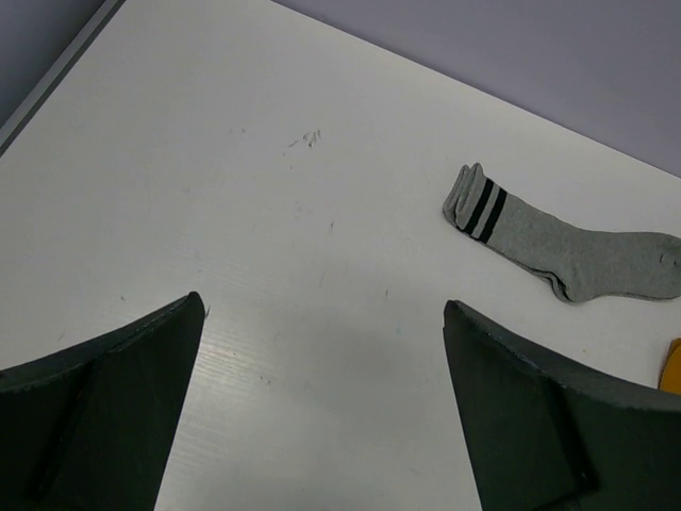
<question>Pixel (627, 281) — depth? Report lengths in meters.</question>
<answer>0.474 m.</answer>
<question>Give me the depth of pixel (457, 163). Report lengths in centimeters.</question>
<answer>48.4 cm.</answer>
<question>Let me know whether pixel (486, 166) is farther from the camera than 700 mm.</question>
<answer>No.</answer>
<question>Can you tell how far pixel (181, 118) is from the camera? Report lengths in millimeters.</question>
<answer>423 mm.</answer>
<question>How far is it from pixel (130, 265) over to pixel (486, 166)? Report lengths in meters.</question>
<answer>0.398 m.</answer>
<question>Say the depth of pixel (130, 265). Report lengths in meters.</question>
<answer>0.359 m.</answer>
